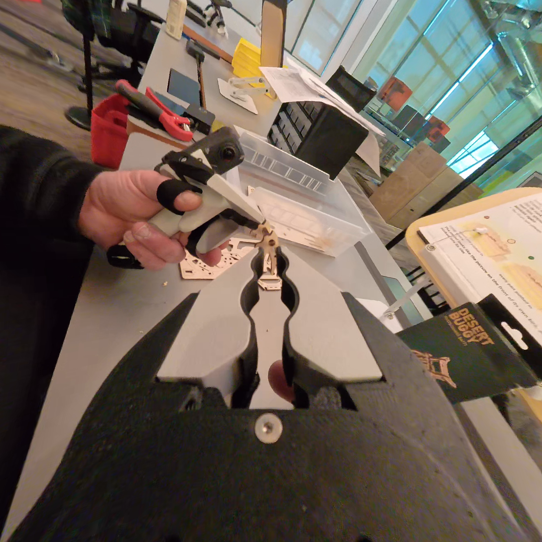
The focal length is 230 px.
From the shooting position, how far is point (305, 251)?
50.9 cm

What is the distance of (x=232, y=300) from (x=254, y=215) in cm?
11.1

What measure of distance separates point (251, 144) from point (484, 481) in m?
0.565

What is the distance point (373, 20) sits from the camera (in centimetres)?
365.1

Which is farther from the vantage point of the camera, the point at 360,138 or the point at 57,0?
the point at 57,0

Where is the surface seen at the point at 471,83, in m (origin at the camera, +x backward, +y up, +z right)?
(-4.412, 3.629, 3.886)

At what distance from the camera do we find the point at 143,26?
1.405m

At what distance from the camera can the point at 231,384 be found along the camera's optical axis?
0.070m

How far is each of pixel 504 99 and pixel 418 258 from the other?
6.387 metres

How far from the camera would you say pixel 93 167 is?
0.226 meters

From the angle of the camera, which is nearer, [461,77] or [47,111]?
[47,111]

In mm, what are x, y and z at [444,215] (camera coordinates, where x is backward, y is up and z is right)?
(-392, 96, 299)

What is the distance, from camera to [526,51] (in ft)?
11.682

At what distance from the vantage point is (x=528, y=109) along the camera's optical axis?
2.974m

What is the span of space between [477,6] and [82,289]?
652.0 cm

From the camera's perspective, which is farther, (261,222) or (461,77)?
(461,77)

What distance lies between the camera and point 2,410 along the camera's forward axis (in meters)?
0.168

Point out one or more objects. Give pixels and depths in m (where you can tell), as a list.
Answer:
- clear plastic bin (308, 211)
- grey tabletop (117, 308): 0.248 m
- punched wooden sheet (205, 264)
- dark kit box (469, 360): 0.256 m
